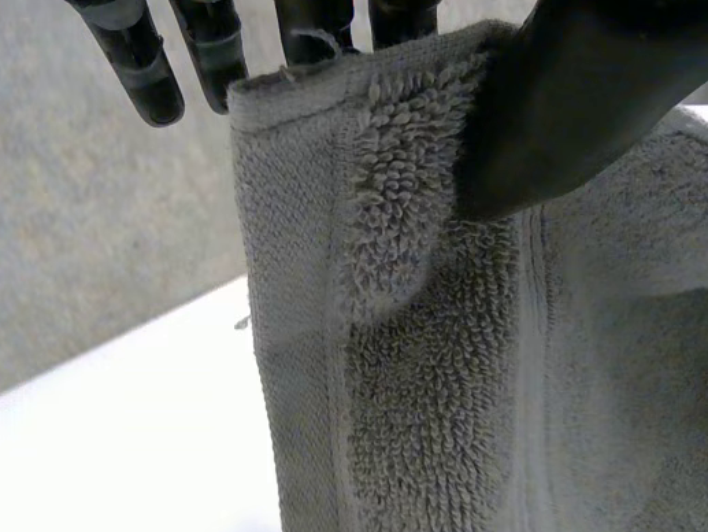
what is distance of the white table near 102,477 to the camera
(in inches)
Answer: About 17.7 in.
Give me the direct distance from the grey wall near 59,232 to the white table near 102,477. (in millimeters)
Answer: Roughly 334 mm in a straight line.
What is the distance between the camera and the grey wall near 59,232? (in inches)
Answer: I'd estimate 26.0 in.
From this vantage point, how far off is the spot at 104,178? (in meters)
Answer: 0.670 m or so.
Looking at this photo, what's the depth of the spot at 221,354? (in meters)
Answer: 0.577 m, roughly.
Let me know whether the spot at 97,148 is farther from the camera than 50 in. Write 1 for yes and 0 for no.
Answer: 0
